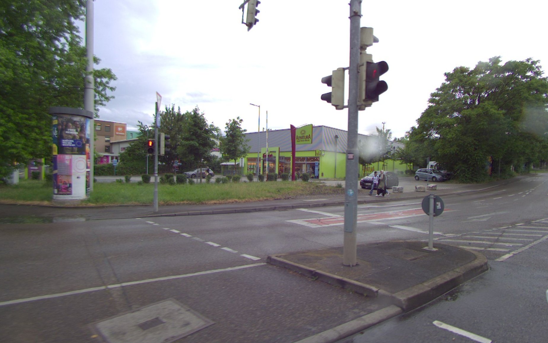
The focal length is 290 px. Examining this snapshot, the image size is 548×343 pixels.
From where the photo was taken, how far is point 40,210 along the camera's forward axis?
38.0 ft

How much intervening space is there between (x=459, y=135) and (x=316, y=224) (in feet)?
101

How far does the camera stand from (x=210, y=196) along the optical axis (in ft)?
49.0

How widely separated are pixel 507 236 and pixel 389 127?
1669 inches

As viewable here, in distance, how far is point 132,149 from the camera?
5110cm

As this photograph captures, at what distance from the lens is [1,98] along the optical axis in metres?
14.4

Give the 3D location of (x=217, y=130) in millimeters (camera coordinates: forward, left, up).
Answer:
(29844, 5777, 3991)

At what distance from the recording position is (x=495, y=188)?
2437 cm

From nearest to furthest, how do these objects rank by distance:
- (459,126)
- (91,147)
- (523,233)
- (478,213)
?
(523,233) < (478,213) < (91,147) < (459,126)

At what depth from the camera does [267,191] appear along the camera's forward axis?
17.2 m

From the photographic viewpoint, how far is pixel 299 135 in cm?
2737

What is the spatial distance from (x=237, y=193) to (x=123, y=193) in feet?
18.0

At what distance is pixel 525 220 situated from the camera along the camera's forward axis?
995 cm

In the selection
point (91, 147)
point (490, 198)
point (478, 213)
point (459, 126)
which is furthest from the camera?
point (459, 126)

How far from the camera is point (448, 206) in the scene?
14.2 meters

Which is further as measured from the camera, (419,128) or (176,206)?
(419,128)

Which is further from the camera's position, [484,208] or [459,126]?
[459,126]

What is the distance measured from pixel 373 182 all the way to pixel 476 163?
21.8 metres

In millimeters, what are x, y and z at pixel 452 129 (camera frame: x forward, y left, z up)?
(31188, -19122, 4308)

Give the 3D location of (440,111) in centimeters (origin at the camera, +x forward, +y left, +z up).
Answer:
(3415, -1953, 678)

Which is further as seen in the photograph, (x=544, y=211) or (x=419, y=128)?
(x=419, y=128)

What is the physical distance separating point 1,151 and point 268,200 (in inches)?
541

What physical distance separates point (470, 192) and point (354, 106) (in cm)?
2132
